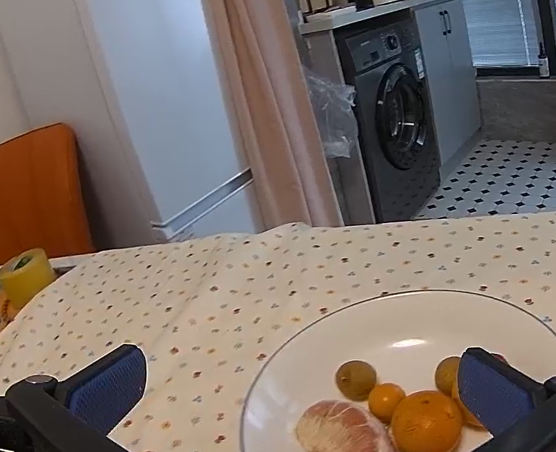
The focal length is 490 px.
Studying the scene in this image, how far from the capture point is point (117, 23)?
0.98 meters

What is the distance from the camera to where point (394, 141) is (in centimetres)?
184.9

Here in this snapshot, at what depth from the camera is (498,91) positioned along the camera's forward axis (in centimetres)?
245.0

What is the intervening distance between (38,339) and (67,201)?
0.67 m

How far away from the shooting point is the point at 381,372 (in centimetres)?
32.4

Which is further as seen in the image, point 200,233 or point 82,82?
point 200,233

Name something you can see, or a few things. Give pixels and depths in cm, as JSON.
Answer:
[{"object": "white round ceramic plate", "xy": [416, 324], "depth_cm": 33.7}, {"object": "flower-print tablecloth", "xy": [285, 273], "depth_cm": 49.7}, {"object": "peeled pink pomelo segment", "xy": [347, 439], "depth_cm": 26.2}, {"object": "yellow tape roll", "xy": [25, 277], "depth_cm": 58.7}, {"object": "brownish-green round fruit", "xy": [356, 379], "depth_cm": 30.4}]

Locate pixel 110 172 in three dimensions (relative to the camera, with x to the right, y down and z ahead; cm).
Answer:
(-41.2, -13.2, 114.3)

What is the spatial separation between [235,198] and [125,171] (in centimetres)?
32.0

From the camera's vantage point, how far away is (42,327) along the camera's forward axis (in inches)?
20.22

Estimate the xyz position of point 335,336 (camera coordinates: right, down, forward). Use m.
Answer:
(0.041, 0.079, 0.343)

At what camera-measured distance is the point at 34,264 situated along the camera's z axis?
23.59 inches

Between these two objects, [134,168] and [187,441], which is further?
[134,168]

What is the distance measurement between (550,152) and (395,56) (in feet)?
3.60

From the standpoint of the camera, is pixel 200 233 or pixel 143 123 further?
pixel 200 233

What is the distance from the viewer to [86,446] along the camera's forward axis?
0.07m

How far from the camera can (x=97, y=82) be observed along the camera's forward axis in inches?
40.09

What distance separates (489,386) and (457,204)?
82.27 inches
